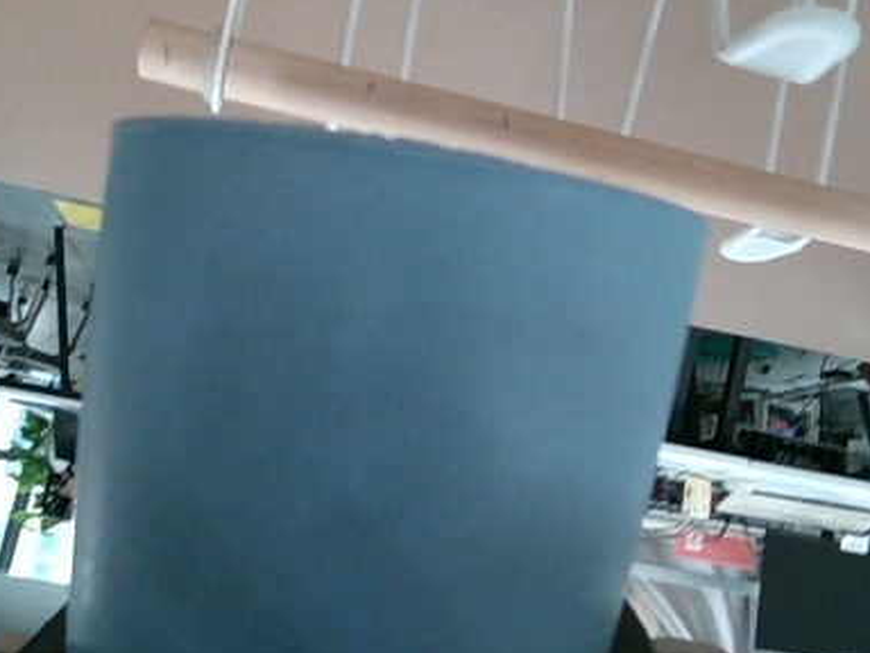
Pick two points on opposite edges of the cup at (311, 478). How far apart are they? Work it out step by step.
Real size ≈ 6.5 cm
Opposite edges: (81, 453), (642, 515)
Size in the image = √((642 − 81)² + (515 − 453)²) = 564 px
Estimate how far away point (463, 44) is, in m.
0.493
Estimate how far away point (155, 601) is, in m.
0.093
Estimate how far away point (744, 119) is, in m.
0.523
